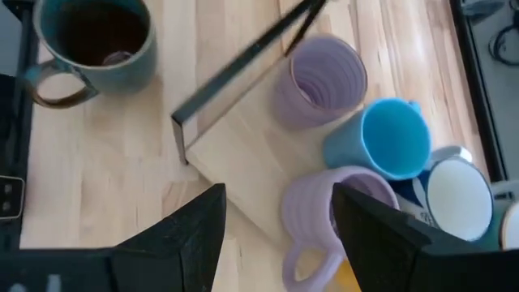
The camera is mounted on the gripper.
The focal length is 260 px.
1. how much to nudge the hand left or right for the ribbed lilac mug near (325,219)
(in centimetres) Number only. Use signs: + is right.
5.1
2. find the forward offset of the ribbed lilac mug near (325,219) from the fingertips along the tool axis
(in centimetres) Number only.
10.3
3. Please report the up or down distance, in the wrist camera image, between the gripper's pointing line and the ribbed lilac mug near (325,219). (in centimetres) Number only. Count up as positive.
-8.8
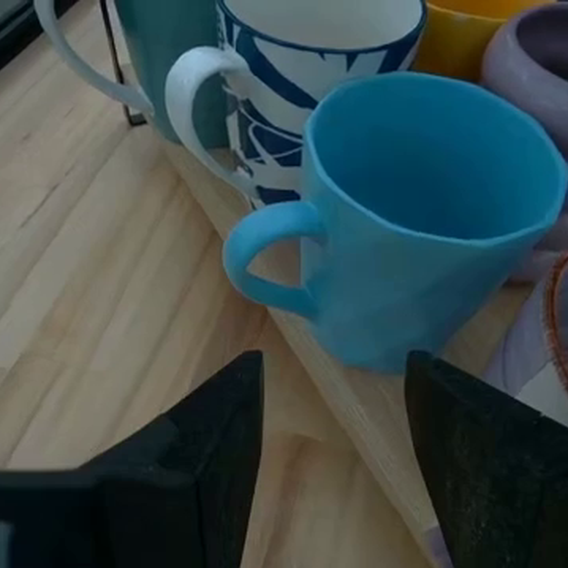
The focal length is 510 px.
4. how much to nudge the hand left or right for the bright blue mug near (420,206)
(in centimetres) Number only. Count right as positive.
4.3
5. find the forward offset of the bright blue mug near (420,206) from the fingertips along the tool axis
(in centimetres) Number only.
12.6
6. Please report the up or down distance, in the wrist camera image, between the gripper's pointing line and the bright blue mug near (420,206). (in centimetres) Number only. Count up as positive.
1.3
